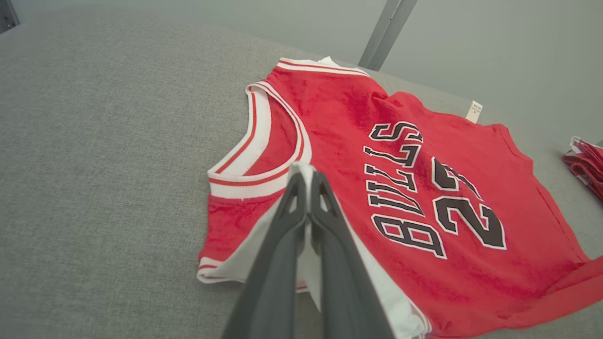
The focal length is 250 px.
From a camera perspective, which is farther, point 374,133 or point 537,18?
point 537,18

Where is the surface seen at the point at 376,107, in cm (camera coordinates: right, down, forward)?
(9.1, -7.6, 30.3)

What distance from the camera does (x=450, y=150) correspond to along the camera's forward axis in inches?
13.05

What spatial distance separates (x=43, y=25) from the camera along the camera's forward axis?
29.8cm

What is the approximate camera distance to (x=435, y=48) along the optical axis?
0.731 metres

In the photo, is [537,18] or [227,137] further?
[537,18]

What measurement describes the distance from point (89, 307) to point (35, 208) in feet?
0.263

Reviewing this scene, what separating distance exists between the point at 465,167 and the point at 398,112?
0.381 ft

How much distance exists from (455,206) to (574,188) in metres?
0.306

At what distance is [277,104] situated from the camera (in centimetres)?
28.4

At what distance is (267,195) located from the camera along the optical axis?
0.206 m

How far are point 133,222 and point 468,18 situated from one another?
0.888m

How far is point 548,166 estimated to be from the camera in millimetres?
403

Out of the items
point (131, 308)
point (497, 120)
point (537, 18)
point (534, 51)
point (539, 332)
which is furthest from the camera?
point (534, 51)

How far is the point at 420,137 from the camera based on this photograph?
27.9 cm

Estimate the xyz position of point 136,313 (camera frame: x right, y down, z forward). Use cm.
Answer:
(-10.2, 8.8, 15.0)

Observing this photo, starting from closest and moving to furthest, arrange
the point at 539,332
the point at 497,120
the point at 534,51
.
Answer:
the point at 539,332, the point at 497,120, the point at 534,51

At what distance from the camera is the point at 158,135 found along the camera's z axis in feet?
0.727

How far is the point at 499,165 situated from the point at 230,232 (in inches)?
14.60

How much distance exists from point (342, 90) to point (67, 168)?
0.922 feet

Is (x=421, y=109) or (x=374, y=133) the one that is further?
(x=421, y=109)

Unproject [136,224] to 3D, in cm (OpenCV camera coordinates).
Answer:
(-11.7, 3.9, 17.5)

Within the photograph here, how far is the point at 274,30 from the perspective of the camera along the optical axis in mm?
683
